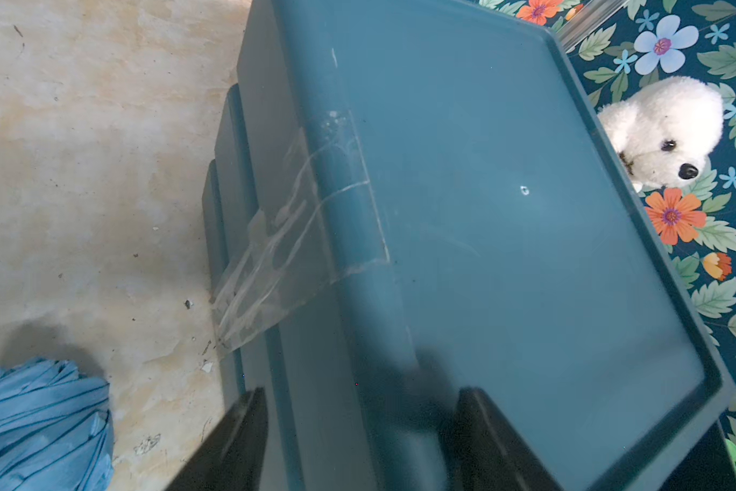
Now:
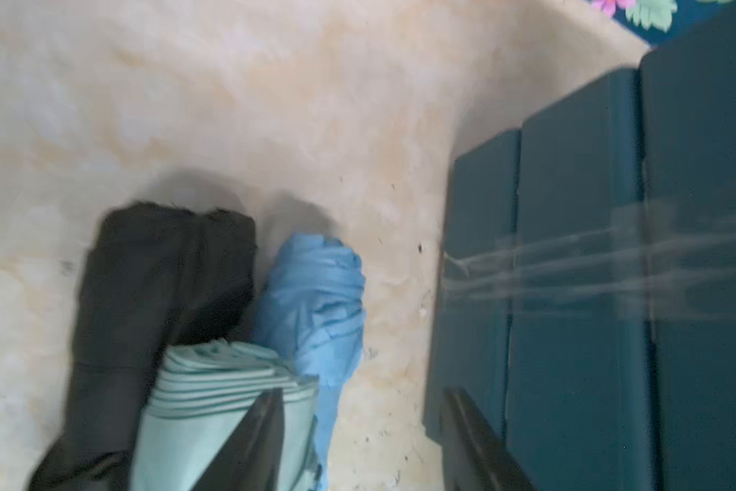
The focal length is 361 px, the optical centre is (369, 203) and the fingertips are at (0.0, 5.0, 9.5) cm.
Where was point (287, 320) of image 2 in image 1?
out of view
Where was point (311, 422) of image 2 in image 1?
out of view
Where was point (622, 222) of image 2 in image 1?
[252, 239]
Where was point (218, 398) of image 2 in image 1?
out of view
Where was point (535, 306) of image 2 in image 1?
[243, 334]
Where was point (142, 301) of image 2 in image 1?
out of view
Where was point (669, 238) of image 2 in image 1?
[267, 244]
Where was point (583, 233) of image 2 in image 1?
[244, 256]
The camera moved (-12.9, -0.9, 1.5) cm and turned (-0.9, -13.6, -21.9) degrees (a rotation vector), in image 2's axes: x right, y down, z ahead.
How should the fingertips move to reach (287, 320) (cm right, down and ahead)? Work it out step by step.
In image 1: out of view, so can't triangulate
Depth by eye: about 19.2 cm
Right of the camera: about -4.3 cm
Down from the camera: about 5.8 cm
Offset = (right, down, depth) - fingertips = (-4.3, 5.8, 19.2) - (0.0, 5.0, 9.5) = (-4.3, 0.8, 9.7) cm
Between the fingers? no
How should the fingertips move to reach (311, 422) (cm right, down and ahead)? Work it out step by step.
In image 1: out of view, so can't triangulate
Depth by eye: about 15.4 cm
Right of the camera: about -2.5 cm
Down from the camera: about 8.8 cm
Offset = (right, down, depth) - fingertips = (-2.5, 8.8, 15.4) - (0.0, 5.0, 9.5) = (-2.5, 3.8, 5.9) cm
Between the fingers? no
